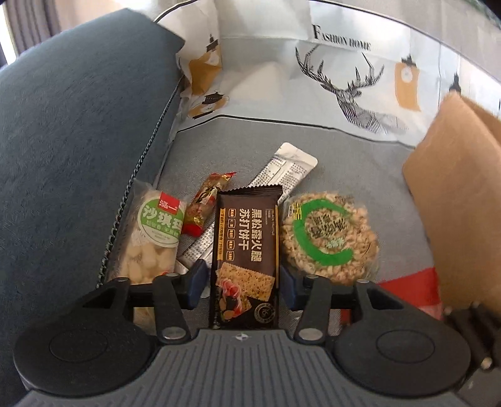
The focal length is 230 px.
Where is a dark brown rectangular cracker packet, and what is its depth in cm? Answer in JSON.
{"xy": [244, 273], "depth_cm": 13.6}
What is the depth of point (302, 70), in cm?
34.7
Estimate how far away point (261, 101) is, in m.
0.296
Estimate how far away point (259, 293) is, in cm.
13.2
